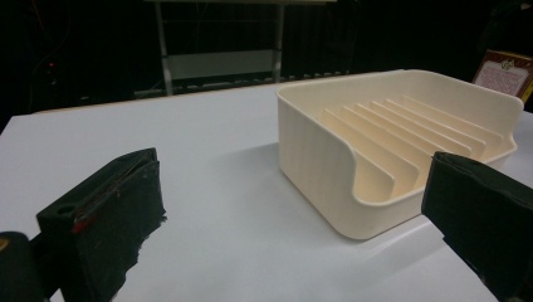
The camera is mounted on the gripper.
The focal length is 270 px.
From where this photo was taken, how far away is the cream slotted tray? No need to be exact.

~11 inches.

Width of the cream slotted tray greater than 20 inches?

No.

